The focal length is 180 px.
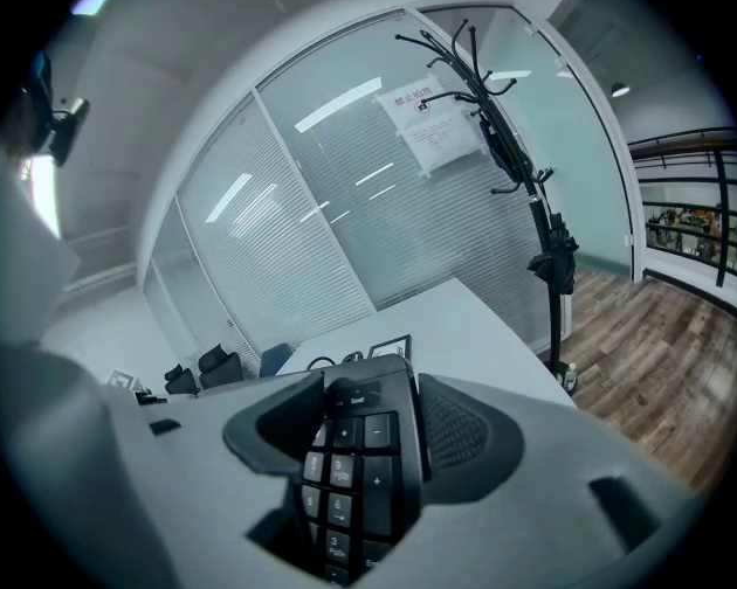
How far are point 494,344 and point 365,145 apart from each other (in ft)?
3.03

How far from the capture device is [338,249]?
845 mm

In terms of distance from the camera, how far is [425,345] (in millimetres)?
487

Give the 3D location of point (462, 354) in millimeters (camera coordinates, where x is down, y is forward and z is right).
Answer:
(145, 377, 223)

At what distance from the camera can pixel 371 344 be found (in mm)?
652

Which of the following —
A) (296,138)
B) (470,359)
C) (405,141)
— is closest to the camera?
(470,359)

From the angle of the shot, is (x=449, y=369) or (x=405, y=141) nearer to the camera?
(x=449, y=369)

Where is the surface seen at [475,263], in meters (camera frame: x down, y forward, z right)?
(-0.147, 0.766, 0.521)

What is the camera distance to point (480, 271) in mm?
774

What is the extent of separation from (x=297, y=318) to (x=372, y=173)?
92.6cm

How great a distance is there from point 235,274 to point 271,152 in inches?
32.37

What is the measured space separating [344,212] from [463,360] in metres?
0.78

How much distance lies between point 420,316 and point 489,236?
0.52 metres

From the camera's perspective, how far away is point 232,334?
1.29 meters

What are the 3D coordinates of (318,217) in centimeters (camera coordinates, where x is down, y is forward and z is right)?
(-38.1, 81.0, -24.9)

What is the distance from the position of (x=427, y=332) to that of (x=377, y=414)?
493mm

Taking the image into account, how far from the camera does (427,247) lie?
0.79 metres

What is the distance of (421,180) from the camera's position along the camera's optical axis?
0.68 meters

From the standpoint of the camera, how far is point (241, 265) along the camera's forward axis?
101.6cm

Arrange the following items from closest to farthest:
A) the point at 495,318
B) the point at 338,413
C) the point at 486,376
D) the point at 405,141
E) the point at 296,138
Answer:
the point at 338,413
the point at 486,376
the point at 495,318
the point at 405,141
the point at 296,138

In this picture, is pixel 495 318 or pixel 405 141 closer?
pixel 495 318

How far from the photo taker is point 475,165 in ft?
1.98

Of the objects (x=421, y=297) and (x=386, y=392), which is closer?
(x=386, y=392)
